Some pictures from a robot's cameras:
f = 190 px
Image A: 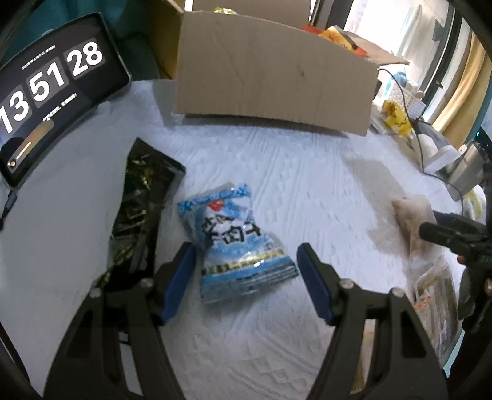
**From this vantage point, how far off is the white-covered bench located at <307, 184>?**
Approx. 180 mm

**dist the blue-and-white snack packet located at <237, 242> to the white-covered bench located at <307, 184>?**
Approx. 106 mm

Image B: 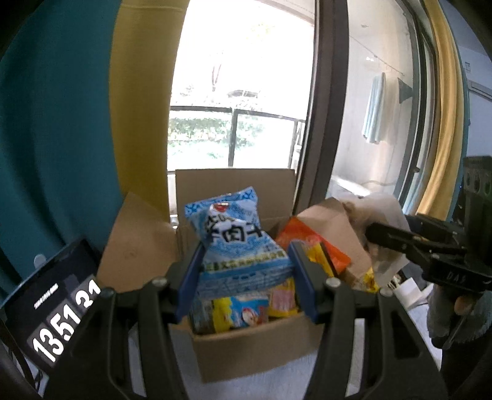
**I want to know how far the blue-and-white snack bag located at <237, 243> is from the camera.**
Approx. 111 mm

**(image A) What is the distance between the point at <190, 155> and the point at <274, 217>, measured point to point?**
Approx. 98 mm

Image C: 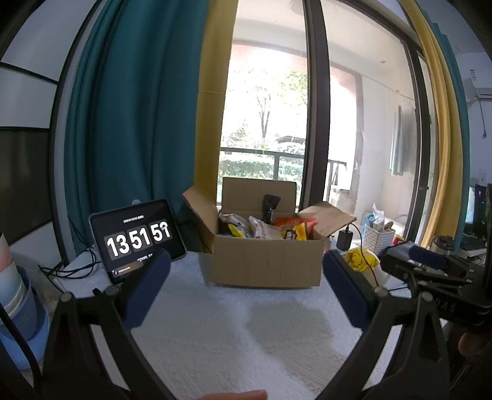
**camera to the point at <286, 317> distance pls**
Approx. 332 mm

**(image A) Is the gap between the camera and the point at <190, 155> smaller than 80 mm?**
No

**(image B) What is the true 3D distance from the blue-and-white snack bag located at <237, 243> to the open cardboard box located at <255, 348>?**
Approx. 171 mm

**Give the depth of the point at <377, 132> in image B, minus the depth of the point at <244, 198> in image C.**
603 mm

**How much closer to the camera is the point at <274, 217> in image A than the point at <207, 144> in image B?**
1582 mm

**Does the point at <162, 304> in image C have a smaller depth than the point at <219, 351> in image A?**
No

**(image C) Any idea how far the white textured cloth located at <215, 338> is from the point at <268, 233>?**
Approx. 290 mm

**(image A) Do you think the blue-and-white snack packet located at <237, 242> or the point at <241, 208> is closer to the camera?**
The blue-and-white snack packet located at <237, 242>

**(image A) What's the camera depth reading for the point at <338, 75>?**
Approx. 167 mm

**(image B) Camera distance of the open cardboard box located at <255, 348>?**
Approx. 179 mm

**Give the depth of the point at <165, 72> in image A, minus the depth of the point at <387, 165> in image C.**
-1509 mm

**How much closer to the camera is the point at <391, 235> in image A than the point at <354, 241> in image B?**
157 mm

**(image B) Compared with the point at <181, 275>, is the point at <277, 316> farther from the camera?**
Yes

